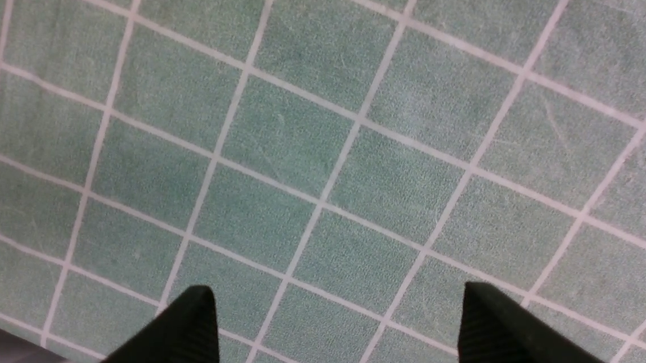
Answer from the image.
<question>depth from camera for point column 339, row 336
Answer in millimeters.</question>
<answer>It's 234 millimetres away.</answer>
<question>Distance from camera to point column 231, row 315: does it exceed 400 millimetres? Yes or no?</question>
<answer>No</answer>
<question>Which is farther out, point column 27, row 245 or point column 472, row 85?</question>
<answer>My answer is point column 27, row 245.</answer>
<question>How far is point column 231, row 315 away from point column 437, row 158, in millimeters?</question>
<answer>About 118 millimetres, straight-line.</answer>
<question>I'd like to know the distance between point column 546, row 162 and point column 339, row 336. Answer in millimeters.</question>
<answer>Looks like 116 millimetres.</answer>
<question>How far is point column 616, row 270 from where the picture was taken, in millimeters?</question>
<answer>I'd say 209 millimetres.</answer>
<question>How far from the camera would you say point column 546, row 162 is, in millimeters?</question>
<answer>Approximately 199 millimetres.</answer>
<question>Depth of point column 437, row 158 from the viewer, in millimeters?</question>
<answer>Its depth is about 202 millimetres.</answer>
